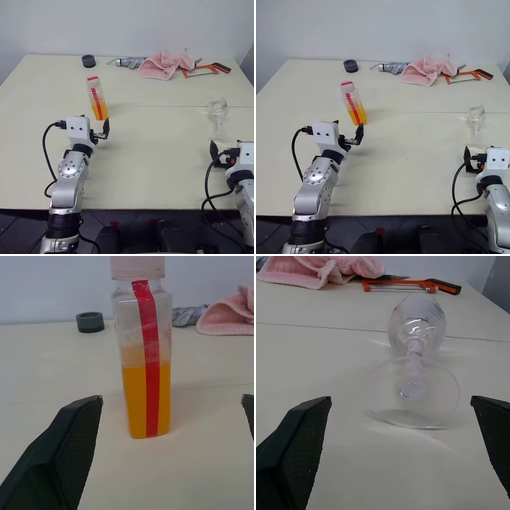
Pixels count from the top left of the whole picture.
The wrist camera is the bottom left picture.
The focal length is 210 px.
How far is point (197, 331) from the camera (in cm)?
49.0
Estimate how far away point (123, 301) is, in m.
0.148
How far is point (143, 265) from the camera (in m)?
0.143
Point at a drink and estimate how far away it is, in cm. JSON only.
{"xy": [145, 399], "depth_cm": 18.6}
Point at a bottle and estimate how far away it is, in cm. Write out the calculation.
Position in the image: (143, 351)
Edge pixels: (119, 347), (171, 344)
Size in pixels = √((171 - 119)² + (347 - 344)²) = 52 px
True size ≈ 4.1 cm
Distance = focal length · true size / size in pixels = 210 · 4.1 / 52 = 16.6 cm
